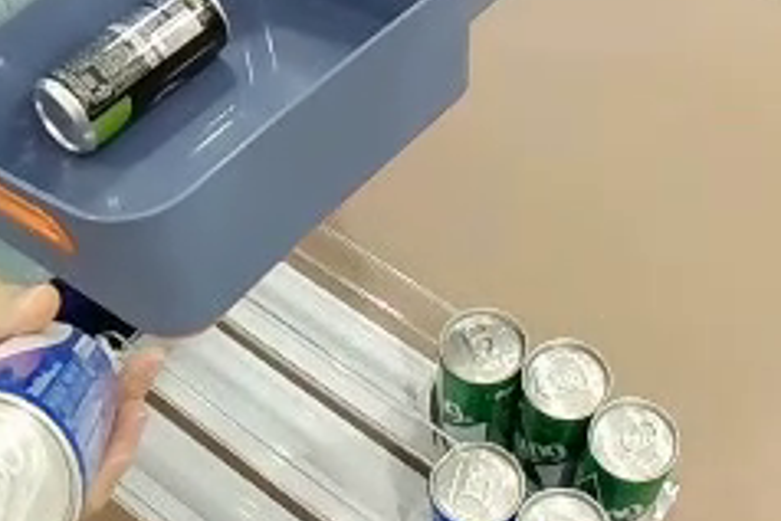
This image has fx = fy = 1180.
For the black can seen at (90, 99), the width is 52 mm.
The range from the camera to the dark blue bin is 601 mm.
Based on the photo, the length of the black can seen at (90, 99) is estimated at 125 mm.
